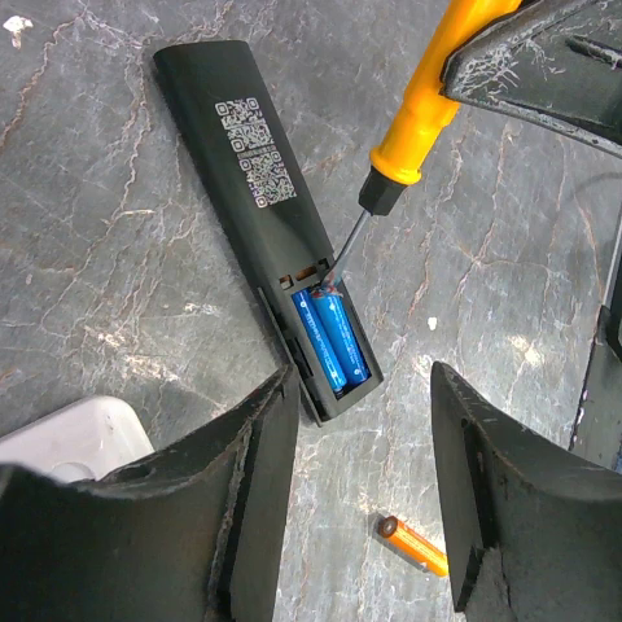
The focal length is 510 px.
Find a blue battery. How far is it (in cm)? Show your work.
Location: (332, 369)
Endpoints: (298, 291), (342, 391)
Size in pixels = sqrt((342 - 298)**2 + (391 - 291)**2) = 109 px
Actual size ~ 4.4 cm
Distance from the camera = focal length * actual size / size in pixels = 510 * 4.4 / 109 = 20.6 cm
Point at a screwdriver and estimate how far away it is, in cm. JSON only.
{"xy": [424, 113], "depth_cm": 15.2}
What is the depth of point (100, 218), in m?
0.166
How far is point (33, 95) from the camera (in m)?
0.157
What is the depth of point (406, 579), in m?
0.230
